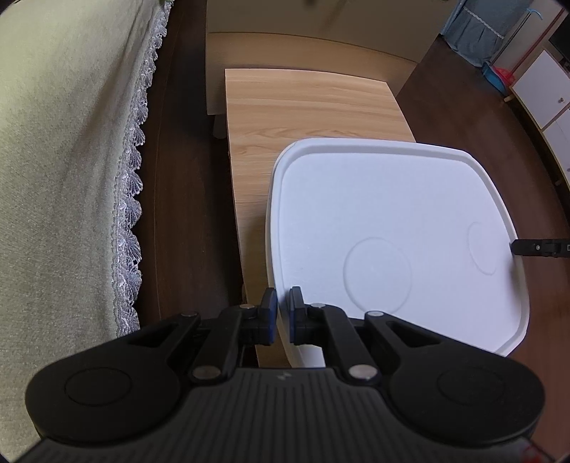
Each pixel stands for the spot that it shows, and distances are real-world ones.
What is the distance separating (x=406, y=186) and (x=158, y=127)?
0.553 metres

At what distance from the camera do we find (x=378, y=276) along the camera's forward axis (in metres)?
0.173

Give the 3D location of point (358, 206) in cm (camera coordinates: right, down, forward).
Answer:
(5.7, -1.7, 19.4)

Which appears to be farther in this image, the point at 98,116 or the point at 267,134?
the point at 267,134

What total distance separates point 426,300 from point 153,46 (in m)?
0.667

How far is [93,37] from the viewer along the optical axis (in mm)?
171

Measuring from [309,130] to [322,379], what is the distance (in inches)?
13.65

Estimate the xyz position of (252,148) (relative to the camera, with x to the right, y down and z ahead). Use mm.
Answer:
(-37, -102, 326)

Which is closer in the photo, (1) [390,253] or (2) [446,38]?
(1) [390,253]

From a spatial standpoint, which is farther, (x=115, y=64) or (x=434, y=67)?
(x=434, y=67)

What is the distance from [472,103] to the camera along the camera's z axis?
3.130ft

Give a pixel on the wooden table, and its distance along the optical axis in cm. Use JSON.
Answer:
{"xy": [302, 106], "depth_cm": 36.9}

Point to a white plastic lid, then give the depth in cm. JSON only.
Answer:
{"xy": [392, 213], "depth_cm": 19.8}

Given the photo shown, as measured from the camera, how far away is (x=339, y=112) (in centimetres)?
38.0

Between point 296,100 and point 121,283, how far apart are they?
13.55 inches

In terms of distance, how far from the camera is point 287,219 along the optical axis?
0.585 feet

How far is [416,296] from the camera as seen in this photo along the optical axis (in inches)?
6.80

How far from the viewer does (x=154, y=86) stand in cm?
59.6

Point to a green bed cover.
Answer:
(53, 178)

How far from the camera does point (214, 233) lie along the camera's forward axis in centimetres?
47.5
